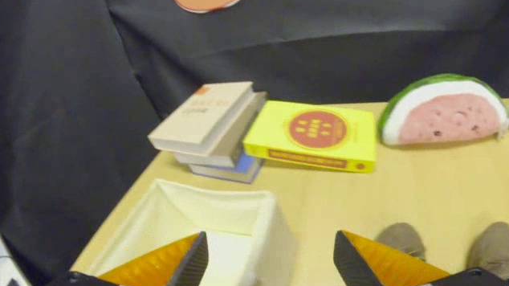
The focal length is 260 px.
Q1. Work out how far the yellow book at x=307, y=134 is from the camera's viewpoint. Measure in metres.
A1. That's 0.543 metres.

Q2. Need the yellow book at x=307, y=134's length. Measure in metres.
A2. Around 0.272 metres, longest side.

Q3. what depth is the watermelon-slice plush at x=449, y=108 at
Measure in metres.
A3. Roughly 0.442 metres from the viewpoint.

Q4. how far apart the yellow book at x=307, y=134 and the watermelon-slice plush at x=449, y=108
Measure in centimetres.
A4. roughly 31.2 centimetres

